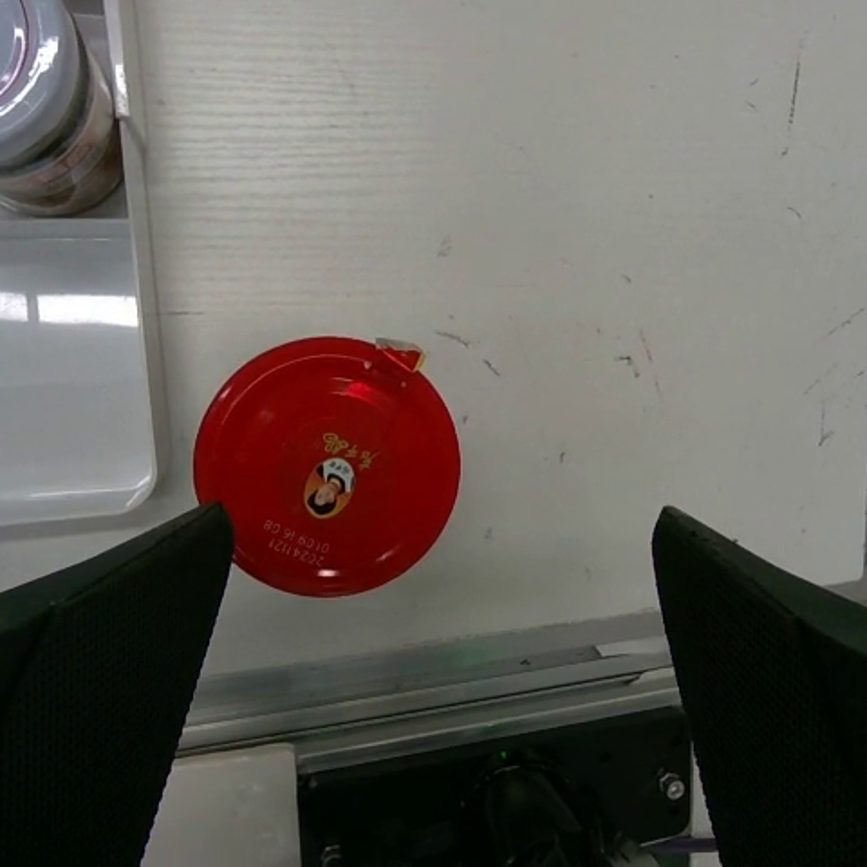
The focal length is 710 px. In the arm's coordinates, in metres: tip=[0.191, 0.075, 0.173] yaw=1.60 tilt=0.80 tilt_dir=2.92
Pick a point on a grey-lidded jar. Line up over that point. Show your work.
Grey-lidded jar: pixel (2, 98)
Spot straight below the gripper: (414, 494)
Gap right in the image ≈ -0.098 m
Gap up in the image ≈ 0.099 m
Image right, in the arm's axes = (cos(yaw), sin(yaw)) = (cos(1.60), sin(1.60)) = (-0.029, 1.000)
Image up, in the arm's axes = (-sin(yaw), cos(yaw)) = (-1.000, -0.029)
Move = gap right × image right + gap up × image up = -0.098 × (-0.029, 1.000) + 0.099 × (-1.000, -0.029) = (-0.096, -0.101) m
Goal = tip + move = (0.191, 0.075) + (-0.096, -0.101) = (0.095, -0.026) m
Distance to move = √((-0.096)² + (-0.101)²) = 0.139 m
Already lined up (within 0.02 m)? 0.139 ≥ 0.02, so no
